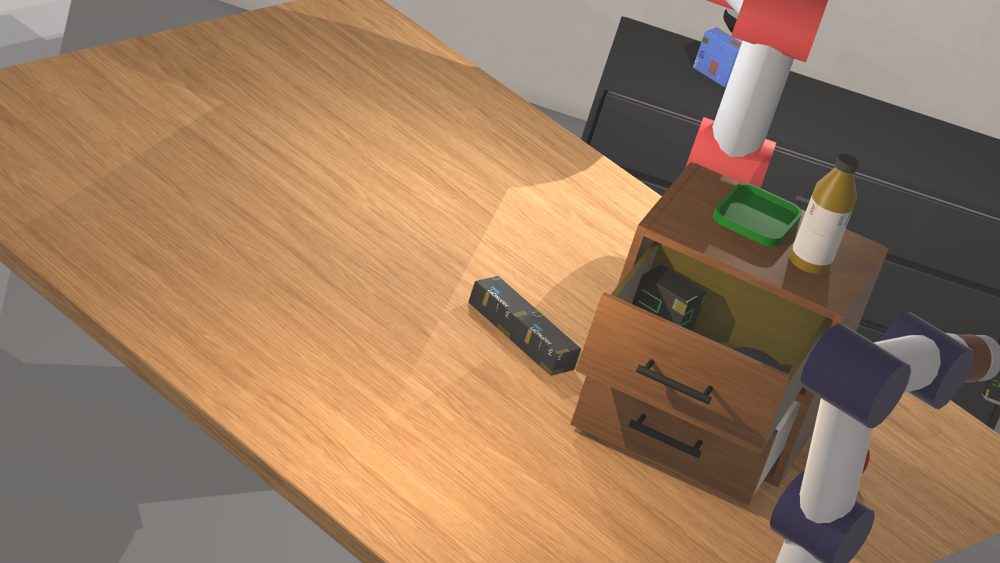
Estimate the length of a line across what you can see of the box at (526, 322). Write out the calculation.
Real span ≈ 5.8 cm
Edges: (511, 340), (537, 310)
Span in the image = √((537 − 511)² + (340 − 310)²) = 40 px
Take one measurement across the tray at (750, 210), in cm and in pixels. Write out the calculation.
Real span ≈ 10.7 cm
Edges: (723, 198), (792, 230)
Span in the image = √((792 − 723)² + (230 − 198)²) = 76 px
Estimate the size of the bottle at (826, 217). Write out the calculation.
Real span ≈ 17.8 cm
Edges: (806, 271), (850, 155)
Span in the image = √((850 − 806)² + (271 − 155)²) = 124 px
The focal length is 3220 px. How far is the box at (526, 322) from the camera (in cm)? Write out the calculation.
Depth = focal length × real span ÷ span in the image = 3220 × 5.8 ÷ 40 = 466.9 cm
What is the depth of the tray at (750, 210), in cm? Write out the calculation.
Depth = focal length × real span ÷ span in the image = 3220 × 10.7 ÷ 76 = 453.3 cm
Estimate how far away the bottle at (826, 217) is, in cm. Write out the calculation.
Depth = focal length × real span ÷ span in the image = 3220 × 17.8 ÷ 124 = 462.2 cm
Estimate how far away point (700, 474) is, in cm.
446.6
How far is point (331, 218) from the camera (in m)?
4.837
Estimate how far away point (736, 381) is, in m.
4.277
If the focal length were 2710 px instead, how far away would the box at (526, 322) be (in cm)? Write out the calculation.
Depth = focal length × real span ÷ span in the image = 2710 × 5.8 ÷ 40 = 392.9 cm
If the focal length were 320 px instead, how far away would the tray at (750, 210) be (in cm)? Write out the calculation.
Depth = focal length × real span ÷ span in the image = 320 × 10.7 ÷ 76 = 45.1 cm
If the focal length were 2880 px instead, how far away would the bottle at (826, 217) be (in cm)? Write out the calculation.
Depth = focal length × real span ÷ span in the image = 2880 × 17.8 ÷ 124 = 413.4 cm
